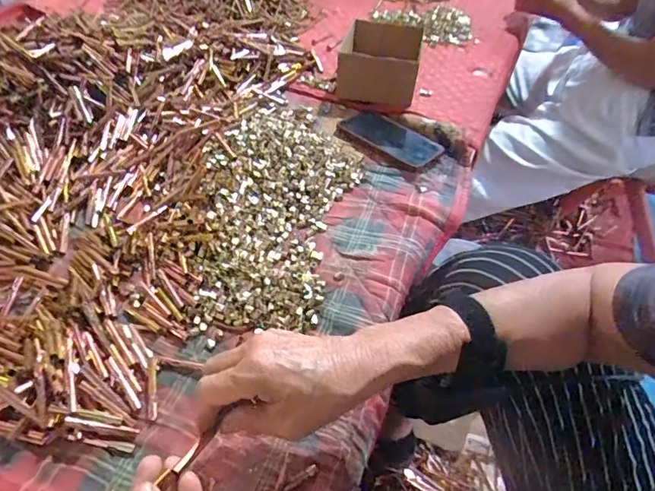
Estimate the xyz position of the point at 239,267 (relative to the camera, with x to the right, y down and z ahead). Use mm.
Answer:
(-97, 24, 491)

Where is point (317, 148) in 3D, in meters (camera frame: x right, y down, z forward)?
(-0.014, -0.134, 0.618)

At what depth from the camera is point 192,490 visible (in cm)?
29.4

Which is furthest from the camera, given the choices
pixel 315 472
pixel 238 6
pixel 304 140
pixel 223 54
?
pixel 238 6

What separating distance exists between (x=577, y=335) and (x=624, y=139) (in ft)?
2.678

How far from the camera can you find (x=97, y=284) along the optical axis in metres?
0.471

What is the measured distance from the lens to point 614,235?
1.213m

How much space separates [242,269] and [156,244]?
0.109m

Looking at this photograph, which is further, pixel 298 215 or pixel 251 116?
pixel 251 116

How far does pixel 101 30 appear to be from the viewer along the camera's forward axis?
0.682 m

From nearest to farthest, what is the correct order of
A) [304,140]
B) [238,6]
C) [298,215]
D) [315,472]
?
[315,472] → [298,215] → [304,140] → [238,6]

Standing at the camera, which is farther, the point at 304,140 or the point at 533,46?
the point at 533,46

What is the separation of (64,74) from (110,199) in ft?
0.715

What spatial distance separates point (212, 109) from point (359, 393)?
511 mm

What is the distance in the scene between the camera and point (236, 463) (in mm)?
376

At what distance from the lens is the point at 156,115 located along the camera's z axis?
26.14 inches

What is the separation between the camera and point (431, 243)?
21.83 inches

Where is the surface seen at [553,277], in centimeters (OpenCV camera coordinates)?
(18.0, 2.6, 35.4)

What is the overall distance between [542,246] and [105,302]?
106.5 centimetres

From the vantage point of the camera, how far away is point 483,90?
32.03 inches

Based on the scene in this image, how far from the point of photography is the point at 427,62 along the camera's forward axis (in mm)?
856

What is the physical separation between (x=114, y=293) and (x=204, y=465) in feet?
0.694

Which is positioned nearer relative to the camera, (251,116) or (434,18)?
(251,116)
